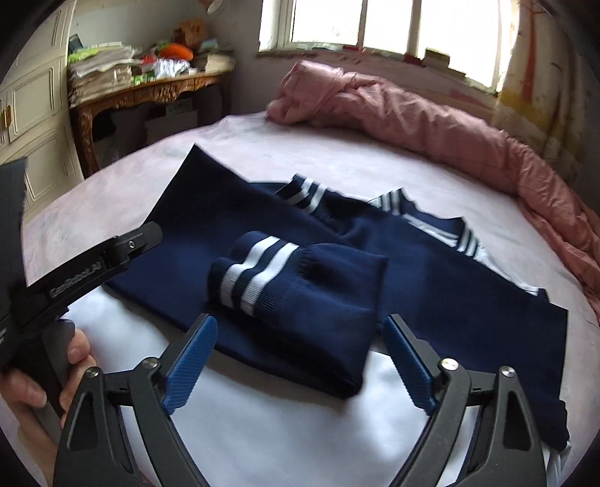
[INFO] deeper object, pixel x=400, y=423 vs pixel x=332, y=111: pixel x=332, y=111
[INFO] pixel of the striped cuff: x=259, y=277
